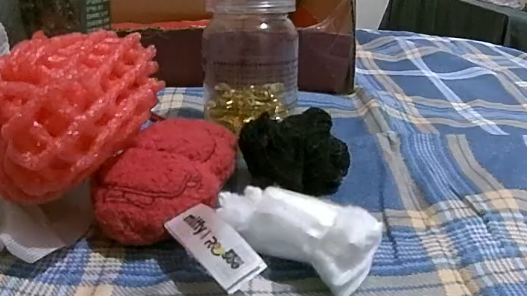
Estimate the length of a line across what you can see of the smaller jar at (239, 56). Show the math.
Actual span ≈ 4.2 cm
Endpoints: (203, 56), (297, 56)
Apparent span = 297 − 203 = 94 px
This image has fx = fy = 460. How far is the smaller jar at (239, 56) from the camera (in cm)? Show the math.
Depth = focal length × actual span / apparent span = 460 × 4.2 / 94 = 20.6 cm
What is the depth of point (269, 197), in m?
0.131
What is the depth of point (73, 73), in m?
0.121
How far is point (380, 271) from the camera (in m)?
0.139
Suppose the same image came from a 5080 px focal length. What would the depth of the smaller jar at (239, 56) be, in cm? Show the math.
Depth = focal length × actual span / apparent span = 5080 × 4.2 / 94 = 227.0 cm
